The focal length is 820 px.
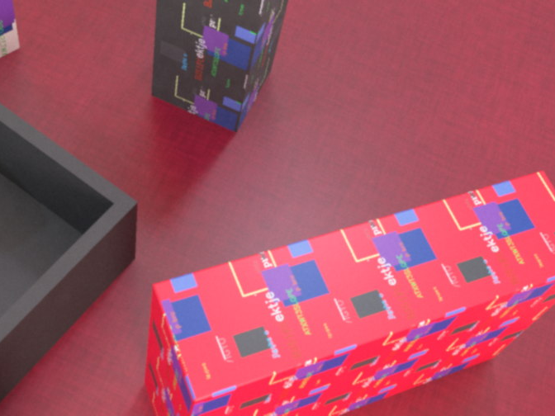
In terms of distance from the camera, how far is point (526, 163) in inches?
25.47

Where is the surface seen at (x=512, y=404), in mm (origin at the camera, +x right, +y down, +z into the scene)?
(154, 129, 543)

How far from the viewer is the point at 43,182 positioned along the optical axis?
0.53 m

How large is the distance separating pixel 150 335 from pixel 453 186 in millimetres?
288

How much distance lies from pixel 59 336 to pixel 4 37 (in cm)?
23.3

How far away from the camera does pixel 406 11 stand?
0.71 metres

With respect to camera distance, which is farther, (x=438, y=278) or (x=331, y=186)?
(x=331, y=186)

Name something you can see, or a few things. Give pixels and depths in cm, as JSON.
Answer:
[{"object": "box", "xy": [363, 306], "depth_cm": 39.7}]

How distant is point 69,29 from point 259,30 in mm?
191

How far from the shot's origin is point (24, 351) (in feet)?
1.55

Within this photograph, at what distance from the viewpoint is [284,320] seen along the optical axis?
1.266 feet

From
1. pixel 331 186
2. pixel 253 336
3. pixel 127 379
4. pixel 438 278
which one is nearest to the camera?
pixel 253 336

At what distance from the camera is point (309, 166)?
611mm

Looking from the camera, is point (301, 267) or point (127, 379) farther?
point (127, 379)

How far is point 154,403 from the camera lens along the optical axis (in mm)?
490

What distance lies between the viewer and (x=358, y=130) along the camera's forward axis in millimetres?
636

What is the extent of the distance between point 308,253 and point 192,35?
21.0 centimetres

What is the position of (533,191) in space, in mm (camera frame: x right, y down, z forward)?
(138, -9, 448)
